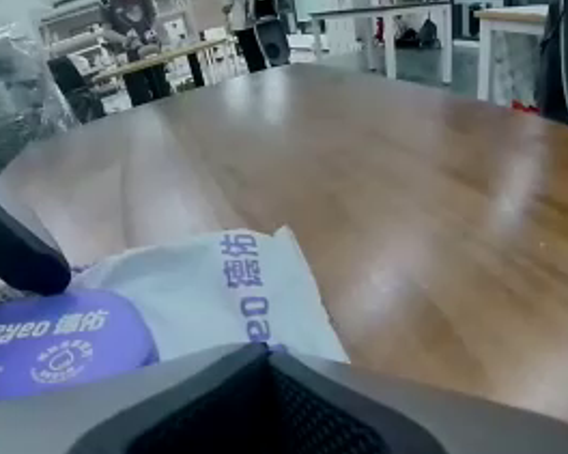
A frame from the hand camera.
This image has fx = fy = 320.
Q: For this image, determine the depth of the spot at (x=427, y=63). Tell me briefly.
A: It's 3149 millimeters away.
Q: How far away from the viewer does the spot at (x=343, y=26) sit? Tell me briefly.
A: About 4407 millimeters from the camera.
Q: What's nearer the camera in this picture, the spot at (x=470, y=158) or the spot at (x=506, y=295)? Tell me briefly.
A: The spot at (x=506, y=295) is in front.
